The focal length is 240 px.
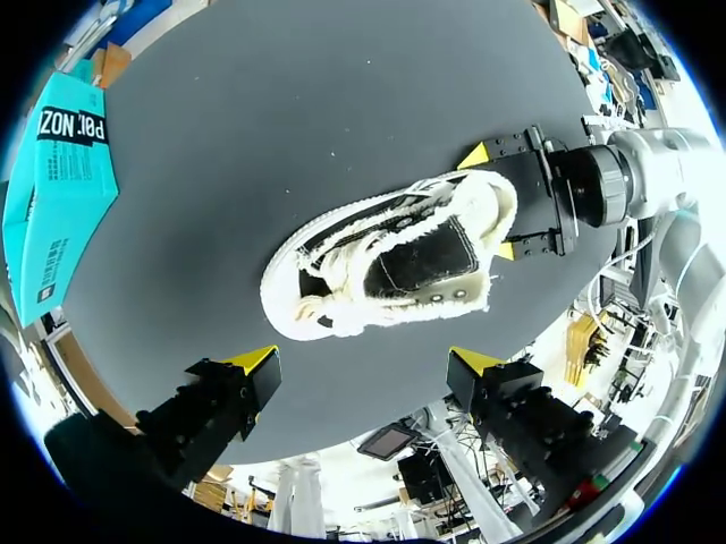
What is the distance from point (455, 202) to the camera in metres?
0.14

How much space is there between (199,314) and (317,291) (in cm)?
16.4

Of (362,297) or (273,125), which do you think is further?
(273,125)

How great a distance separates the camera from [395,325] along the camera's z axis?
262mm

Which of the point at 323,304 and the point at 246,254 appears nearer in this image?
the point at 323,304

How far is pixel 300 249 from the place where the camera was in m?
0.18

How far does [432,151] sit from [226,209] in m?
0.22

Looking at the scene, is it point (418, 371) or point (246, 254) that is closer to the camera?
point (246, 254)

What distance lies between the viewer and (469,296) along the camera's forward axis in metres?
0.15

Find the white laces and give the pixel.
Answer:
[330, 297]

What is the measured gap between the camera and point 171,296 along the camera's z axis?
0.21 metres

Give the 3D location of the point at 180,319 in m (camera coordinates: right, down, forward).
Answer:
(-0.221, 0.064, 0.219)

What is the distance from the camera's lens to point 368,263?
153mm

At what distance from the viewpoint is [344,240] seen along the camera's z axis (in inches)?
6.90

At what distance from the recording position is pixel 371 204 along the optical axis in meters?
0.20

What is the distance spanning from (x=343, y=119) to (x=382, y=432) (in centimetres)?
111.6

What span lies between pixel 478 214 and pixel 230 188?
0.804 feet

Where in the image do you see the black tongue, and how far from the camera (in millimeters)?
(425, 255), 159 millimeters

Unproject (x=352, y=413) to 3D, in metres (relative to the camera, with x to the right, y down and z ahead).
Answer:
(-0.018, 0.206, 0.289)
